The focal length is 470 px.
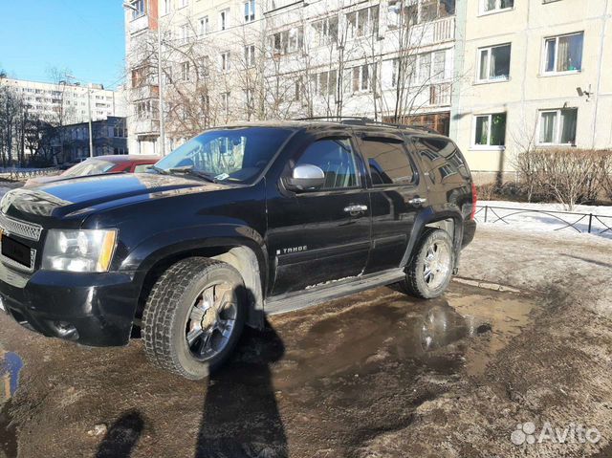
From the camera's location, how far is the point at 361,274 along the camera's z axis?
177 inches

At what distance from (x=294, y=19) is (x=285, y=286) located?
24.1 metres

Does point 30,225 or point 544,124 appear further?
point 544,124

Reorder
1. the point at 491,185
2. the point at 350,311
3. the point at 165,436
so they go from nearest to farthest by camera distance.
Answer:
the point at 165,436 < the point at 350,311 < the point at 491,185

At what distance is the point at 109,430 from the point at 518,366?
9.71 feet

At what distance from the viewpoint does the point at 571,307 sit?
512 centimetres

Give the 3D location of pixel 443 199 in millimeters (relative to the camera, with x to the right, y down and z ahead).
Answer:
(1553, -335, 5277)

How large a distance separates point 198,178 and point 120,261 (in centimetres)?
116

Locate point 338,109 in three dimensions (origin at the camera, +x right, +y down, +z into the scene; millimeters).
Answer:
(1283, -4786, 18672)

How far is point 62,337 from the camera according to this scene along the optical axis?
117 inches

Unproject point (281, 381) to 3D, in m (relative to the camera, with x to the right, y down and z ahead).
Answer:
(-0.17, 1.10, 3.35)

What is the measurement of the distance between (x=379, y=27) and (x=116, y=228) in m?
21.5

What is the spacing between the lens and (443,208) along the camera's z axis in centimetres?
525

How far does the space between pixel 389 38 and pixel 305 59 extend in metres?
5.02

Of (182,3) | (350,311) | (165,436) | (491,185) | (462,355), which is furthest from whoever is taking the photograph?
(182,3)

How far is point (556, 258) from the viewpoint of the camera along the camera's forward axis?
7344mm

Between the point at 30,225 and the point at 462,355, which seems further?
the point at 462,355

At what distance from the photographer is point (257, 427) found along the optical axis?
2.77 m

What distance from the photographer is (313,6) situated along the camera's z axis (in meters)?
25.0

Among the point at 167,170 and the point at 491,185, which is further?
the point at 491,185

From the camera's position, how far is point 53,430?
8.95 ft

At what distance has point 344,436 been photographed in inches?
106

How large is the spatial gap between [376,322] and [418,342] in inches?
22.7
